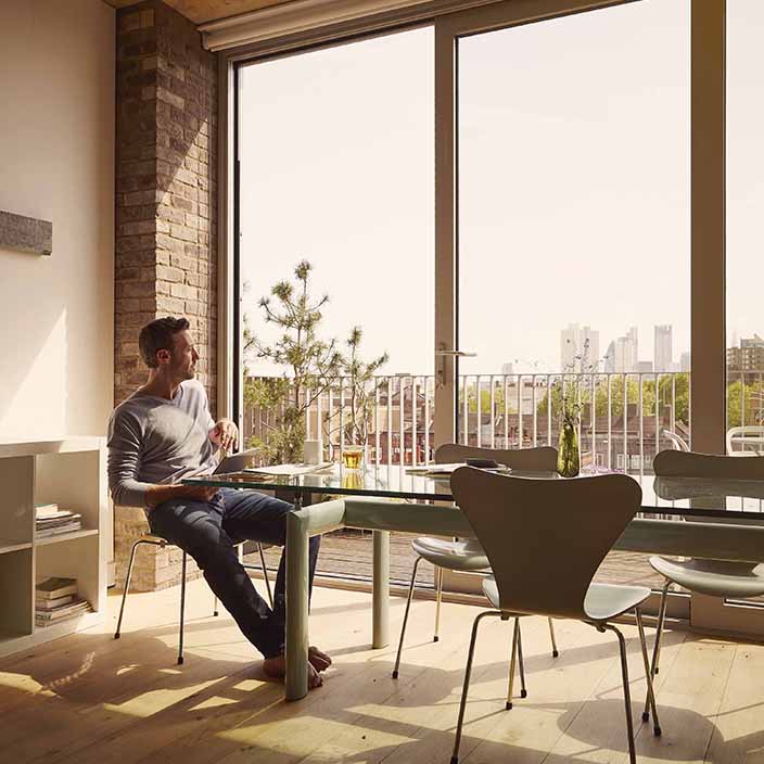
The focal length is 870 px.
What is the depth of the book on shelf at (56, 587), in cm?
363.7
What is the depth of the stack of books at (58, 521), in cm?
354.7
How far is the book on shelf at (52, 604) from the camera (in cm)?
354.3
